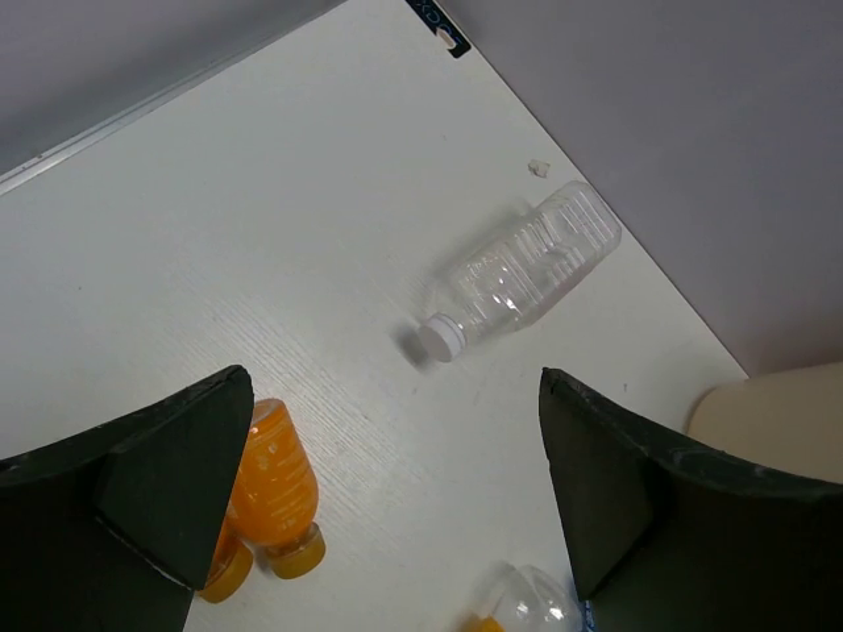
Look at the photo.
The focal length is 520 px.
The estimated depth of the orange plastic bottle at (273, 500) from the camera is 33.3 centimeters.
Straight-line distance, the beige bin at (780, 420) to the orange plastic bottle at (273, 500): 47.5 centimeters.
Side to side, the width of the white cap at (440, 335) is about 3.7 centimeters.
